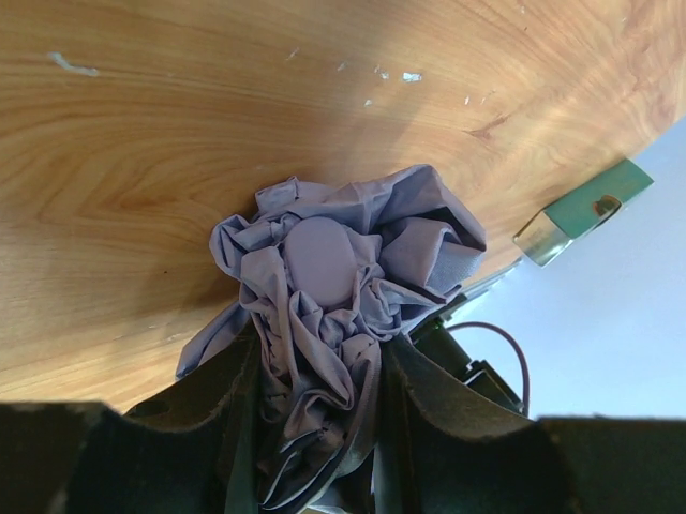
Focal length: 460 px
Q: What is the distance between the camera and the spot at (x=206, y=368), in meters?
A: 0.092 meters
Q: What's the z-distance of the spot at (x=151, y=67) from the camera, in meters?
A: 0.068 meters
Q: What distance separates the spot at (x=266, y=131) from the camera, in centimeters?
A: 9.7 centimeters
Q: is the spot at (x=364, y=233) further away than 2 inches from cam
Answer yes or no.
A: yes
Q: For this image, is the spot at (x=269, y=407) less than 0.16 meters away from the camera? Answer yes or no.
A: yes
